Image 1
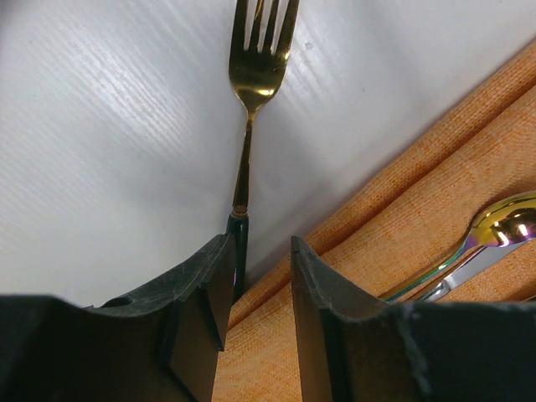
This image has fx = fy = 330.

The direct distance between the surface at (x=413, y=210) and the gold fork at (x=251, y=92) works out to 90 millimetres.
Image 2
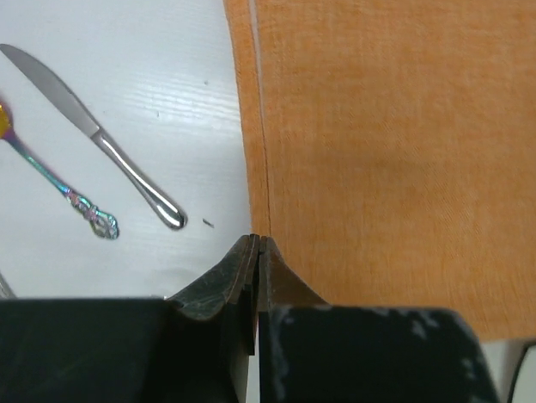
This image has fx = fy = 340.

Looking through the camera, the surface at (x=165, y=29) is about 250 millimetres away.
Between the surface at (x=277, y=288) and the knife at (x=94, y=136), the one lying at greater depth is the knife at (x=94, y=136).
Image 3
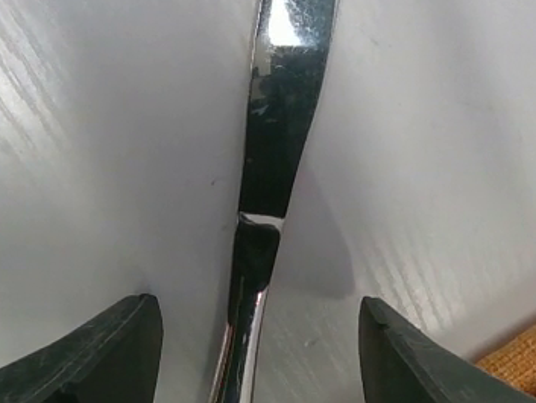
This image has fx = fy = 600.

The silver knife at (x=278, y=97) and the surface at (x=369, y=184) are 31 millimetres apart.
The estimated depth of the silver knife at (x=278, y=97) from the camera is 133 millimetres.
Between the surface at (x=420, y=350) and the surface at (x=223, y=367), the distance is 69 millimetres.
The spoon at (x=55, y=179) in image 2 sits 265 millimetres from the camera.
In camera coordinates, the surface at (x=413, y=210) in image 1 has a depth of 150 millimetres.
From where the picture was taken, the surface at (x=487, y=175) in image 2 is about 260 millimetres away.
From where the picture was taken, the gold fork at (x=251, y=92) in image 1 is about 141 millimetres away.
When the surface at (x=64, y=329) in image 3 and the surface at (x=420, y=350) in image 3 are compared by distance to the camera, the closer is the surface at (x=420, y=350) in image 3.
